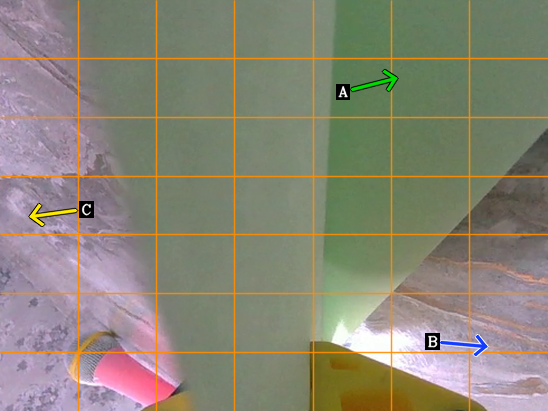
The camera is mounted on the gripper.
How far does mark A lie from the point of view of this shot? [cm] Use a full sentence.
The scene depth at mark A is 7.1cm.
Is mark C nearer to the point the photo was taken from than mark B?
no
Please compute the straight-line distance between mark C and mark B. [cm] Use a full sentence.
Measured point to point, mark C and mark B are 32.4cm apart.
